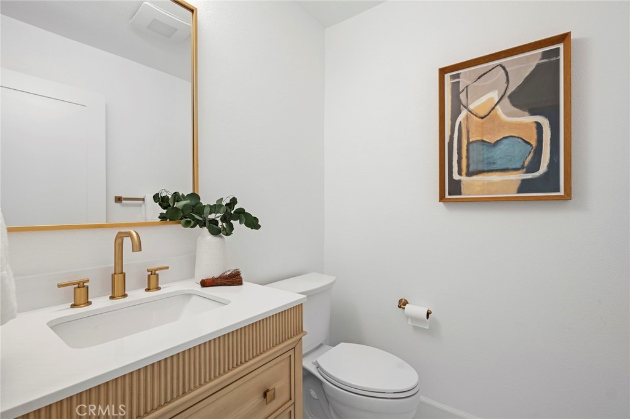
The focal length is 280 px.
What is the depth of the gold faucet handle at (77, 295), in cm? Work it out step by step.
Edge pixels: (57, 285), (89, 280)
True size: about 9.8 cm
Size in the image = sqrt((89 - 57)^2 + (285 - 280)^2) = 32 px
Distance = focal length * true size / size in the image = 280 * 9.8 / 32 = 85.8 cm
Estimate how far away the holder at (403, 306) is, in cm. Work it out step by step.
Edge pixels: (398, 301), (430, 315)
True size: about 19.4 cm
Size in the image = sqrt((430 - 398)^2 + (315 - 301)^2) = 35 px
Distance = focal length * true size / size in the image = 280 * 19.4 / 35 = 155.2 cm
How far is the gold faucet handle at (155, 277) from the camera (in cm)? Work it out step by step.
Edge pixels: (157, 266), (157, 290)
True size: about 8.8 cm
Size in the image = 290 - 266 = 24 px
Distance = focal length * true size / size in the image = 280 * 8.8 / 24 = 102.7 cm
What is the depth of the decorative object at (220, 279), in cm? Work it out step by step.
Edge pixels: (199, 281), (243, 279)
True size: about 16.6 cm
Size in the image = sqrt((243 - 199)^2 + (281 - 279)^2) = 44 px
Distance = focal length * true size / size in the image = 280 * 16.6 / 44 = 105.6 cm
